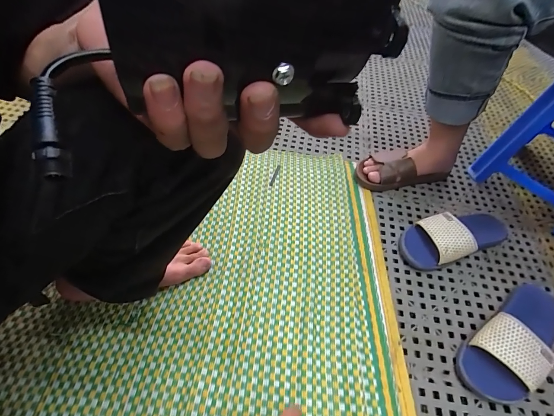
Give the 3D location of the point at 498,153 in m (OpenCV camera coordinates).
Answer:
(0.548, -0.134, 0.740)

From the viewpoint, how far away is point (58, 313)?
0.511 m

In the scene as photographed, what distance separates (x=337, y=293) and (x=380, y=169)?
34.0cm

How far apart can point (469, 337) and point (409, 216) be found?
0.902ft

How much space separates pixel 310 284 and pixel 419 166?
1.320 ft

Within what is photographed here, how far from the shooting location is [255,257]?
0.598 metres

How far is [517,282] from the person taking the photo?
2.036 feet

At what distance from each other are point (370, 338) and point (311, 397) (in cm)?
14.0

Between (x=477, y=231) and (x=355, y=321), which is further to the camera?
(x=477, y=231)

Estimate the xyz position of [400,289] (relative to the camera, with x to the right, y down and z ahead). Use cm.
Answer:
(24.3, 16.1, 58.9)

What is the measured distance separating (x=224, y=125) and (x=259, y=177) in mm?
595

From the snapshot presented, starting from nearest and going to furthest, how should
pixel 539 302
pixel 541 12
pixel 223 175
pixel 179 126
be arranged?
1. pixel 179 126
2. pixel 223 175
3. pixel 541 12
4. pixel 539 302

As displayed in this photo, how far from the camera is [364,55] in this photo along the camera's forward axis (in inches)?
5.23

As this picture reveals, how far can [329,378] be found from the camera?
18.88 inches

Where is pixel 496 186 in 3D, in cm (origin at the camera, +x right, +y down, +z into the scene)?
(58.1, -5.8, 79.3)

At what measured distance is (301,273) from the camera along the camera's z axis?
1.929 ft

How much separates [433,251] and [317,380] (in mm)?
348

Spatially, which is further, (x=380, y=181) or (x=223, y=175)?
(x=380, y=181)

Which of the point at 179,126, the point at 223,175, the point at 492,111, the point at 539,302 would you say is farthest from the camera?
the point at 492,111

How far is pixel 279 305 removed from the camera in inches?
21.56

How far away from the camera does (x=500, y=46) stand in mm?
476

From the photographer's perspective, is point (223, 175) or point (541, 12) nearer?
point (223, 175)

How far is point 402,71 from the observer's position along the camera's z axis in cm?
114.1
